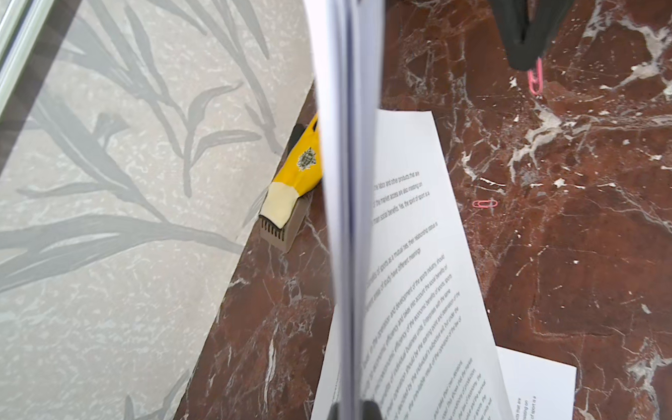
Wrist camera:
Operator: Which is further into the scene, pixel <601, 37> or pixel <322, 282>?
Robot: pixel <322, 282>
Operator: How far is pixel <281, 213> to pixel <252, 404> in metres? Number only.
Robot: 0.291
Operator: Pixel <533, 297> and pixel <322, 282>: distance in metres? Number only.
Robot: 0.294
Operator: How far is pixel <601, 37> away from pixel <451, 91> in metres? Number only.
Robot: 0.175
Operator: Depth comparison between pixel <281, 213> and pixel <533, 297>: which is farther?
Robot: pixel <281, 213>
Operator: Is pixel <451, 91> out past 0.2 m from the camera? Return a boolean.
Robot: true
